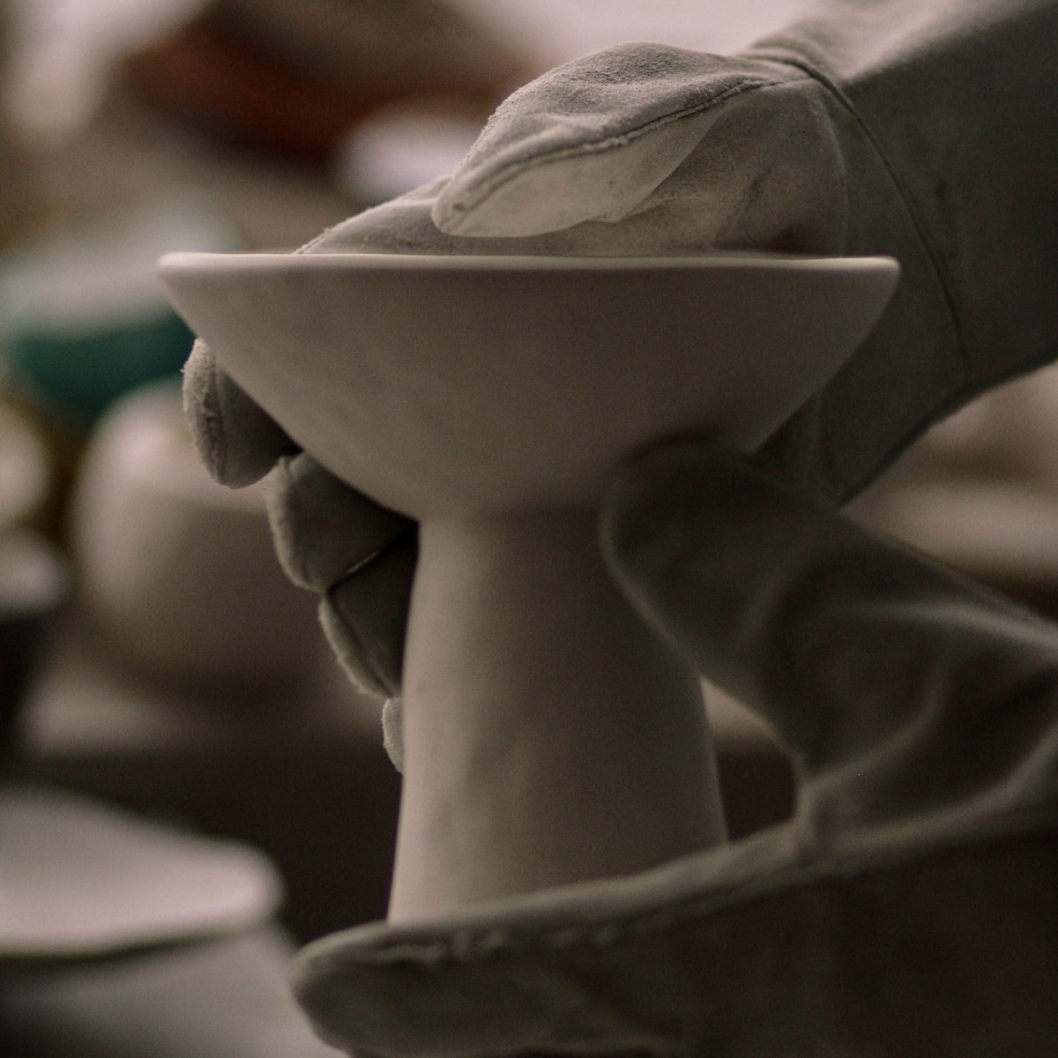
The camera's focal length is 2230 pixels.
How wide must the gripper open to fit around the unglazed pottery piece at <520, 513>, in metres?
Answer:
Roughly 0.140m.
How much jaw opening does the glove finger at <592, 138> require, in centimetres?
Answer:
I'd estimate 3.3cm.
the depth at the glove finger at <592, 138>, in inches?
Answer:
It's 17.5in away.
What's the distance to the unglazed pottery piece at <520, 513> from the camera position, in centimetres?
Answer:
I'd estimate 50.7cm.
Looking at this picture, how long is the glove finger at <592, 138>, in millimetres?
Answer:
It measures roughly 78mm.
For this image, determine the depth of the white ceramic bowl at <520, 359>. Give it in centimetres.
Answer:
It's roughly 46.3cm from the lens.
